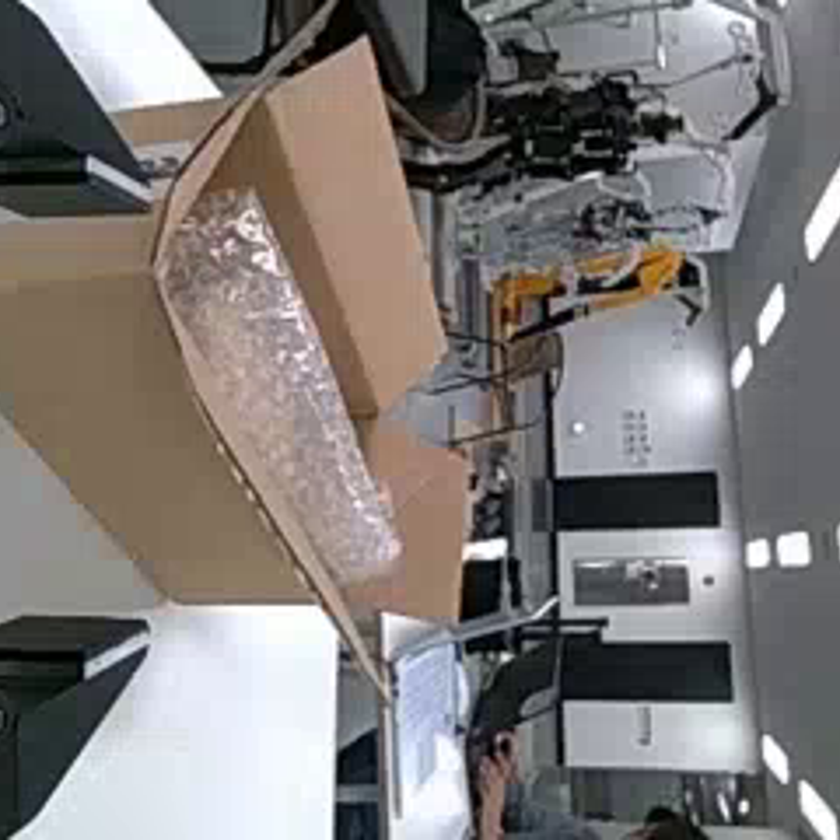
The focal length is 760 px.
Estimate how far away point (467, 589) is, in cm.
166.6
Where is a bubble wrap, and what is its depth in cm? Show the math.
Pixel: (232, 292)
Endpoints: (242, 409), (331, 367)
Span in the image = sqrt((331 - 242)**2 + (409 - 367)**2) = 98 px
True span ~ 4.1 cm
Depth = focal length * true span / span in the image = 760 * 4.1 / 98 = 31.8 cm
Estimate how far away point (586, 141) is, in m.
3.088
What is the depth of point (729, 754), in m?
8.250
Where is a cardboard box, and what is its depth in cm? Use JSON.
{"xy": [43, 302], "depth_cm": 29.1}
